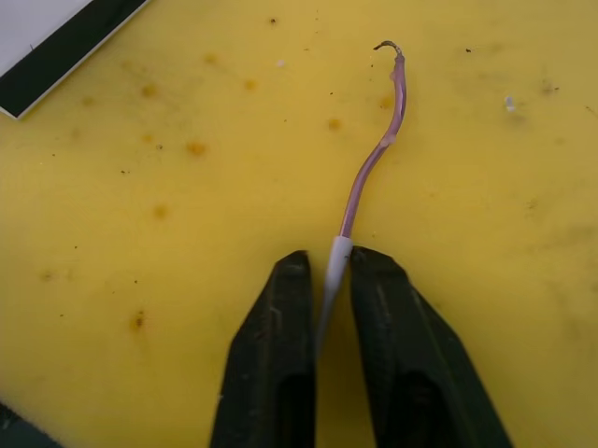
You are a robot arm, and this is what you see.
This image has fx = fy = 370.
### Need to know if the point at (532, 120) is further from the camera than the point at (51, 405).
yes

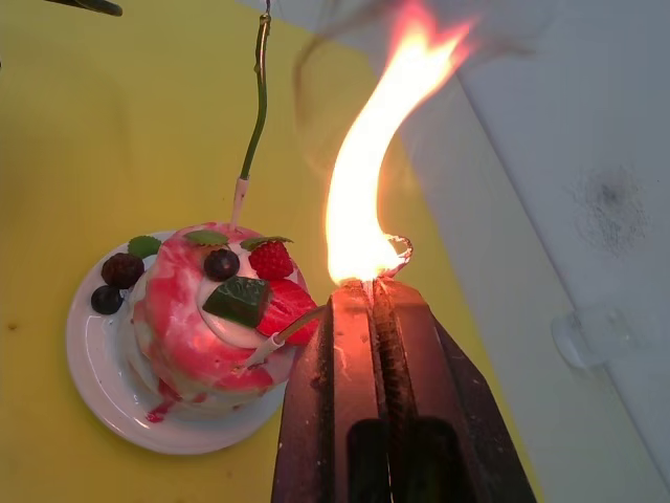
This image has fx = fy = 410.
### Need to know if the point at (271, 241) is further from the camera than the burning match at pixel (366, 282).
yes

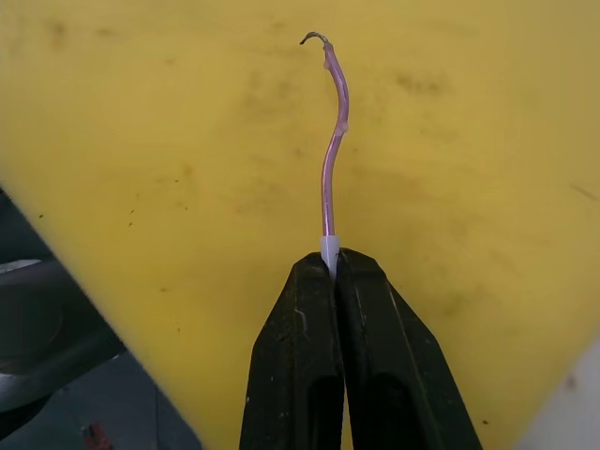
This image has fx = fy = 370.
### Need to know if the point at (165, 241) is further from the camera than the point at (249, 35).
no

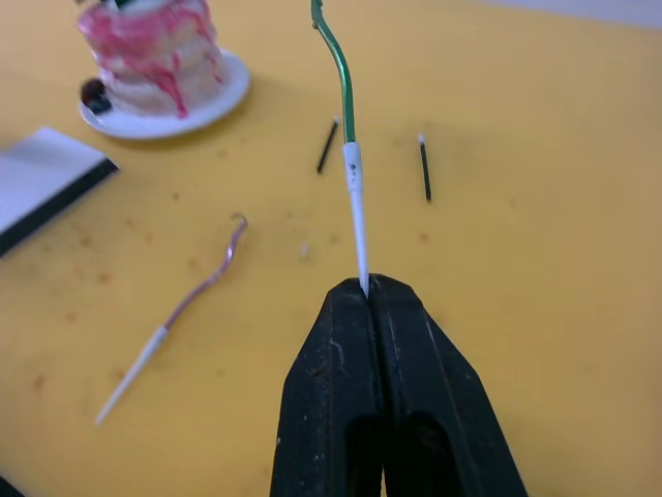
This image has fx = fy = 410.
### Need to know if the point at (232, 135) is further from the camera than the point at (429, 339).
yes

